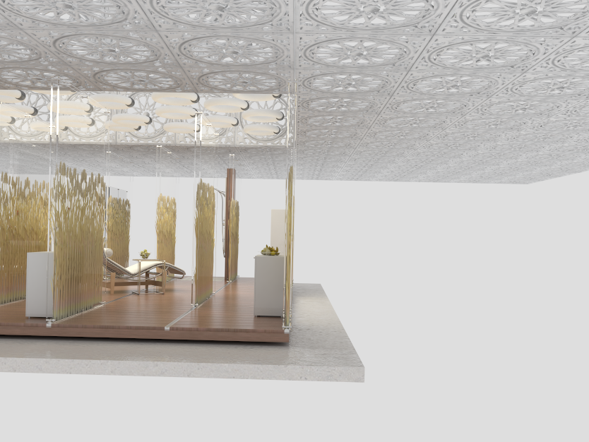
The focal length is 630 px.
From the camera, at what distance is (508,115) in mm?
9185

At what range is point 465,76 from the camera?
7.06 metres

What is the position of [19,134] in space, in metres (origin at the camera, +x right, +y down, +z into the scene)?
(-3.73, -1.17, 8.43)

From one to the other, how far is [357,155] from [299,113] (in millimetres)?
4863

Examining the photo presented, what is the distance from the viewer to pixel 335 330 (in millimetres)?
7679

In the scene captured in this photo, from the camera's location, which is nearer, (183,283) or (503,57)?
(503,57)

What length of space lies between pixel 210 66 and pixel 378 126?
13.7ft

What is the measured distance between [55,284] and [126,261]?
7527mm

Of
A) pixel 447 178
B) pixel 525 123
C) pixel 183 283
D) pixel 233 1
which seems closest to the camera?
pixel 233 1

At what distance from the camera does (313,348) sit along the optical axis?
20.9 ft

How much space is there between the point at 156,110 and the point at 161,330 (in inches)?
205

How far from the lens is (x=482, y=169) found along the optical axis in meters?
16.1

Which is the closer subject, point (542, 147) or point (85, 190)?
point (85, 190)

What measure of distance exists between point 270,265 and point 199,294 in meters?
1.42

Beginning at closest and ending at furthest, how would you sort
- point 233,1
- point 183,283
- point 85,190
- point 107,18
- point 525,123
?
point 233,1 → point 107,18 → point 85,190 → point 525,123 → point 183,283

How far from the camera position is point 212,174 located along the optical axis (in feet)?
30.9

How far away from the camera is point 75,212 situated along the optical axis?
7108 mm

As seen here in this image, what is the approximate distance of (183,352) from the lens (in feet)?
19.5

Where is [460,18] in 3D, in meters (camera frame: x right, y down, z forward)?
(1.35, -1.66, 5.20)

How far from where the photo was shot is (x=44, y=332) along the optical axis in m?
6.43

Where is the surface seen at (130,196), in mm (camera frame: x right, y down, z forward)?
(-3738, -553, 14177)

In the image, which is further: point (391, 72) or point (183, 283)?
point (183, 283)

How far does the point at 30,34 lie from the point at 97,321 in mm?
2987
